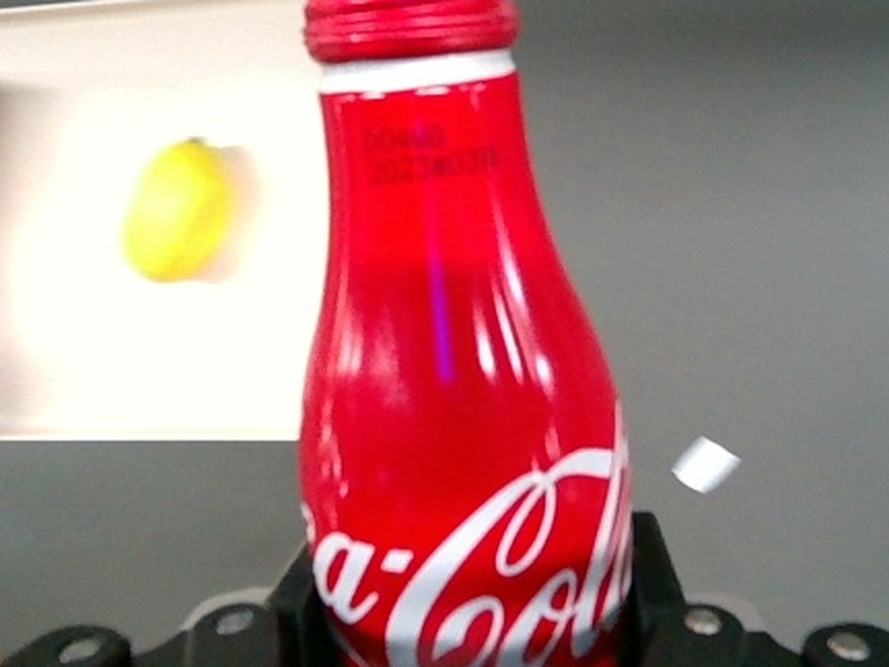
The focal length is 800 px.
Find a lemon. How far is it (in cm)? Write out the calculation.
Position in the image: (180, 213)
Opposite edges: (155, 278), (206, 145)
Apparent size = sqrt((206 - 155)^2 + (278 - 145)^2) = 142 px
Physical size ≈ 7.8 cm
Depth = focal length * physical size / apparent size = 800 * 7.8 / 142 = 43.9 cm
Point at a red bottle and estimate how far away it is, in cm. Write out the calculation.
Position in the image: (468, 476)
Opposite edges: (316, 337), (593, 334)
Apparent size = sqrt((593 - 316)^2 + (337 - 334)^2) = 277 px
Physical size ≈ 3.9 cm
Depth = focal length * physical size / apparent size = 800 * 3.9 / 277 = 11.3 cm
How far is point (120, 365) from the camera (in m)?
0.491
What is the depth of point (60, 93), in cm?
48.5
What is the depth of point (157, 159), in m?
0.431
